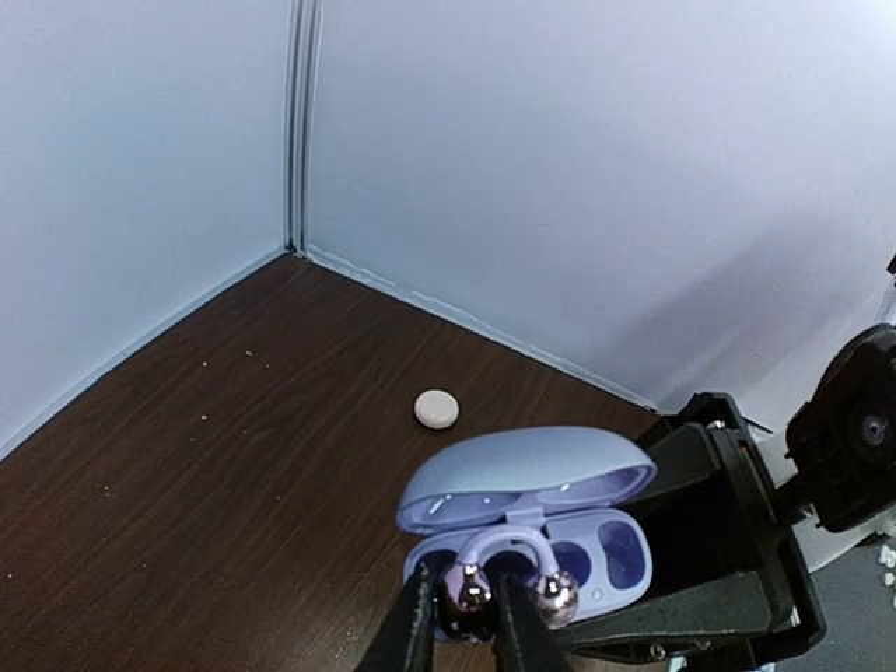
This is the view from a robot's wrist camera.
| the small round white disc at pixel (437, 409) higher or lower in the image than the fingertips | higher |
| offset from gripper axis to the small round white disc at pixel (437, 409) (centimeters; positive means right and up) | [-3, -19] |
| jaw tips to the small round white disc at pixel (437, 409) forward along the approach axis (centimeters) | 38 |
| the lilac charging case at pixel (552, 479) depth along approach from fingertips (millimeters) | 15 |
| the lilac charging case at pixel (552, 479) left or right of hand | right |
